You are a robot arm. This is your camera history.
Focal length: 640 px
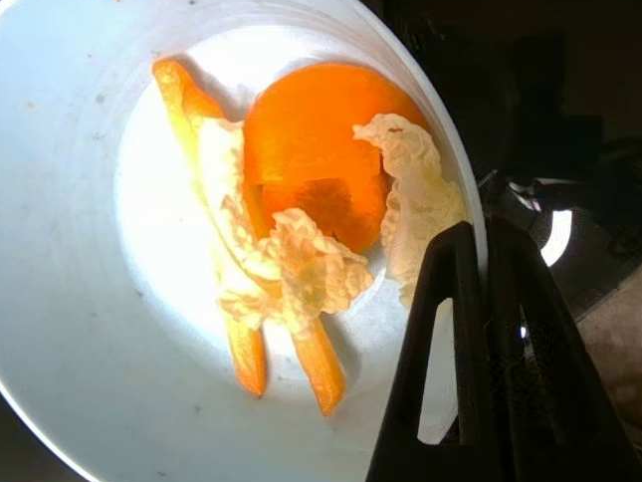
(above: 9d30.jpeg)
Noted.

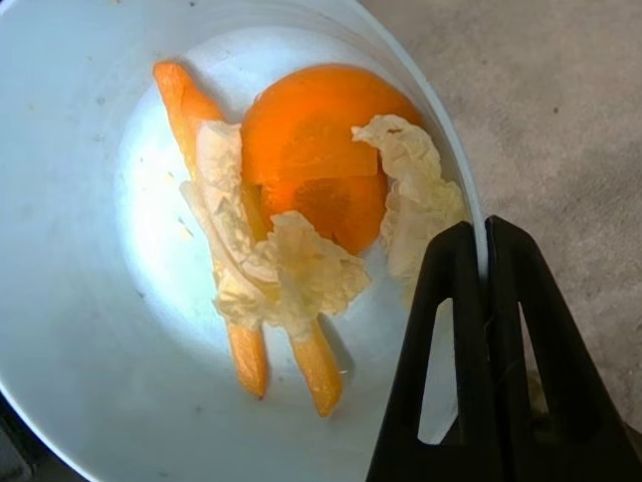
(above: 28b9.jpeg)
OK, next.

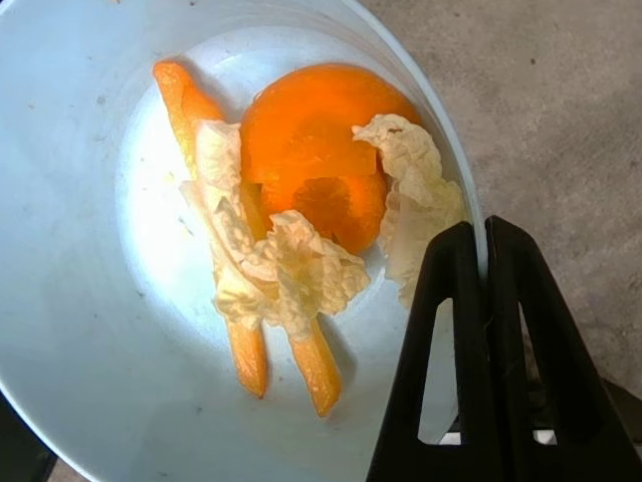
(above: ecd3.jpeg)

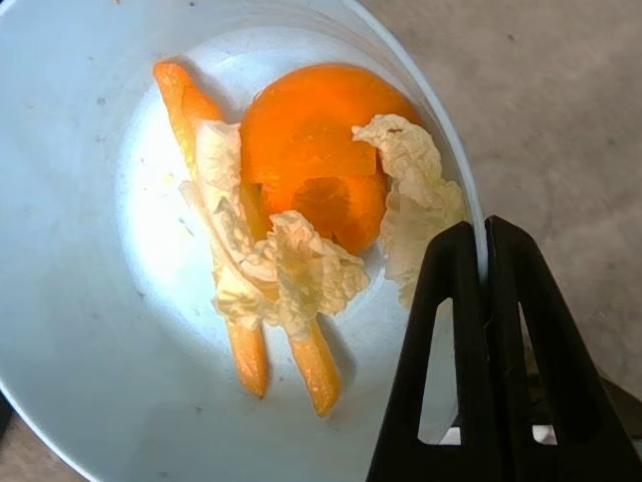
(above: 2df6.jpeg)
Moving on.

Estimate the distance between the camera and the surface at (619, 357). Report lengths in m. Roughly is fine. 0.71 m.
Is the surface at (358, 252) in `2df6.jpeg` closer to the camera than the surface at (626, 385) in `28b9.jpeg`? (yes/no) Yes.
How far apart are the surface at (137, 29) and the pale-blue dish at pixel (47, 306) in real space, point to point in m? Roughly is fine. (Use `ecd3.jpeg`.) 0.07 m.
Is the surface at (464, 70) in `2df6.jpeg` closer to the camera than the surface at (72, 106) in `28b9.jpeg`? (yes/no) No.
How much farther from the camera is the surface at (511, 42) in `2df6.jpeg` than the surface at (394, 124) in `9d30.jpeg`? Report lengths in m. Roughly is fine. 0.52 m.
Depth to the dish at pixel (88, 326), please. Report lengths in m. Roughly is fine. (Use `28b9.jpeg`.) 0.17 m.
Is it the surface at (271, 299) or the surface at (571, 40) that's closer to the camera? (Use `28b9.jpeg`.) The surface at (271, 299).
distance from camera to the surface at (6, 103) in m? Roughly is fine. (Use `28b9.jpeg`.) 0.16 m.
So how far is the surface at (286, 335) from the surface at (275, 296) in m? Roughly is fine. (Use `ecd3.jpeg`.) 0.02 m.
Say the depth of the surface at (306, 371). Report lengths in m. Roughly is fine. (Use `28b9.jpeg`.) 0.16 m.
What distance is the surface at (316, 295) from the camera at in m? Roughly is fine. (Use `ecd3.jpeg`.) 0.15 m.
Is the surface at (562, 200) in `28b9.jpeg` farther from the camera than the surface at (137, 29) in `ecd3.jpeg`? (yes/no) Yes.
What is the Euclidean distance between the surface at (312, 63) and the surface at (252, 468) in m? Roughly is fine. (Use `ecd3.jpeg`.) 0.10 m.
